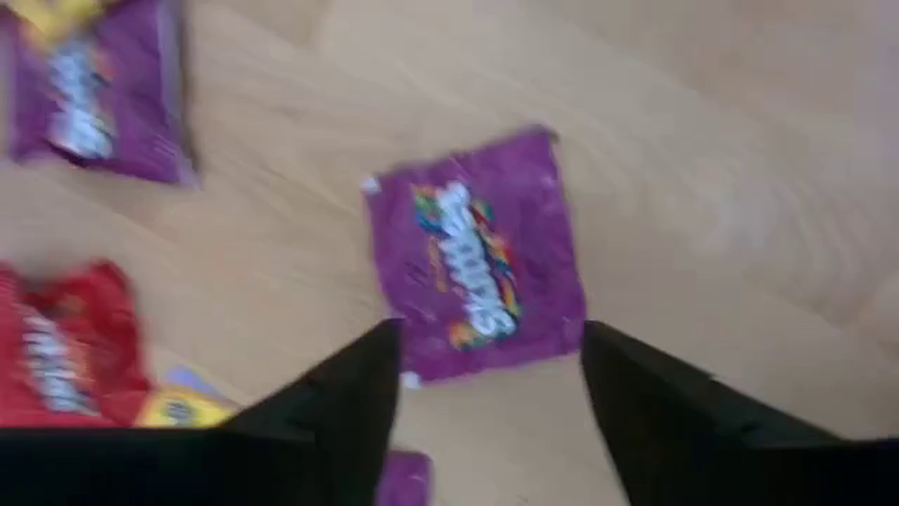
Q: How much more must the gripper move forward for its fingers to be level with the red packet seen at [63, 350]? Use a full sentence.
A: The fingertips would come level with the red packet seen at [63, 350] after a forward move of 6.6 centimeters.
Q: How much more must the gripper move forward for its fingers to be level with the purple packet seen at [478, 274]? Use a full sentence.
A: The fingertips would come level with the purple packet seen at [478, 274] after a forward move of 5.3 centimeters.
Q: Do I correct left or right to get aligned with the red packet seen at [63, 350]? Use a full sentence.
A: To bring the tool in line with the red packet seen at [63, 350], nudge it left.
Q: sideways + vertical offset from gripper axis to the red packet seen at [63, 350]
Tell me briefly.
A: You'd move 17.2 centimeters left and 4.8 centimeters down.
